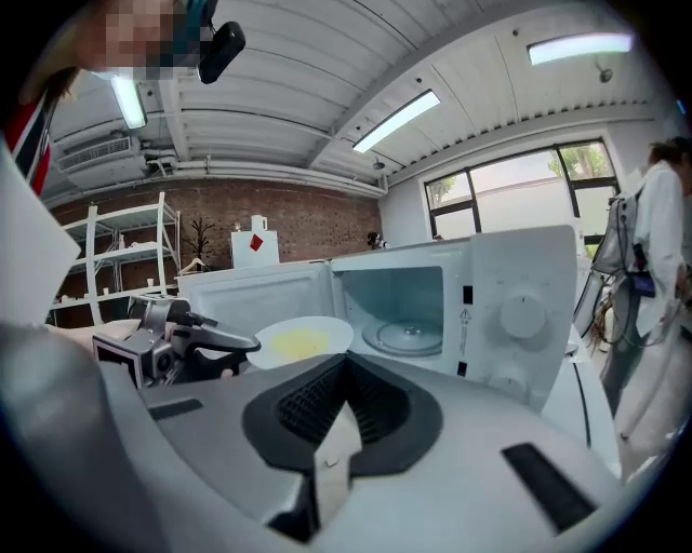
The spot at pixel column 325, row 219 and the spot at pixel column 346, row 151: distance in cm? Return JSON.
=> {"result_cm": 118.8}
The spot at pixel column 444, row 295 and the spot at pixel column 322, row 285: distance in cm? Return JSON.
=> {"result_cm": 27.5}
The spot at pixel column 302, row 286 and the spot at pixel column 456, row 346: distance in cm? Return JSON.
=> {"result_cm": 31.7}
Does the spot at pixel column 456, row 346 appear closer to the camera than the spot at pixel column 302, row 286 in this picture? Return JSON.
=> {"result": true}
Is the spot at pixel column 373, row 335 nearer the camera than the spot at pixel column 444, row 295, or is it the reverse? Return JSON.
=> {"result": "spot at pixel column 444, row 295"}
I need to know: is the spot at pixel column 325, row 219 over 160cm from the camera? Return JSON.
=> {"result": true}
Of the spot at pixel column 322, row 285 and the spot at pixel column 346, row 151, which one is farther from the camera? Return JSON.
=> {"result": "spot at pixel column 346, row 151"}
